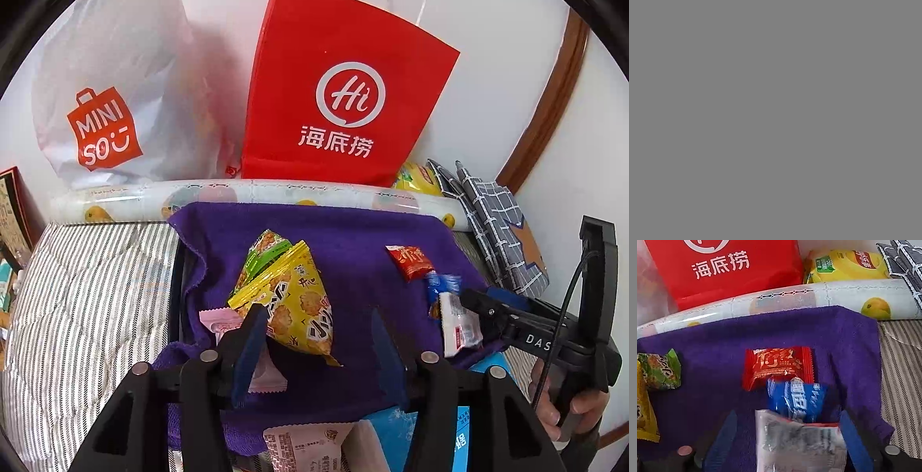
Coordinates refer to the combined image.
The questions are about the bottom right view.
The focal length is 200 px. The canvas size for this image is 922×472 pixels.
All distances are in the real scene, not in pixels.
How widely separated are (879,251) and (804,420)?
32.1 cm

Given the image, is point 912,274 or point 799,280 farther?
point 799,280

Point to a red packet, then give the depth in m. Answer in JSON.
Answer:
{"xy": [775, 365], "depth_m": 0.191}

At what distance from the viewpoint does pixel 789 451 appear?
0.127 metres

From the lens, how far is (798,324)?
0.227m

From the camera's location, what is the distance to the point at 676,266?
258 millimetres

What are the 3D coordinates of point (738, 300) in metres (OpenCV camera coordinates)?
(-0.055, -0.073, 0.249)

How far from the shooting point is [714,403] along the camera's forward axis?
0.198m

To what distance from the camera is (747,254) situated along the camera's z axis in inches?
9.38

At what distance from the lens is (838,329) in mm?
206

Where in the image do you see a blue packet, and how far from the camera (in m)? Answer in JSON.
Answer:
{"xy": [795, 397], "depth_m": 0.163}

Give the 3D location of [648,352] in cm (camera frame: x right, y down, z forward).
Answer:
(-21.7, -0.6, 27.6)

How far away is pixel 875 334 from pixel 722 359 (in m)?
0.180

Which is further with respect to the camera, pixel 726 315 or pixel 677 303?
pixel 677 303

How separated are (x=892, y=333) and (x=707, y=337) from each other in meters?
0.242

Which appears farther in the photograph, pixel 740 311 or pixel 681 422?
pixel 740 311

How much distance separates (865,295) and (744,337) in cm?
15.8

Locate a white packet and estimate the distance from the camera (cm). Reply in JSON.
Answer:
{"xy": [801, 458], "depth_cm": 12.3}

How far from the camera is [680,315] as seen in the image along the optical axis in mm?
266

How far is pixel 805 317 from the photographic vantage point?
22.4 cm
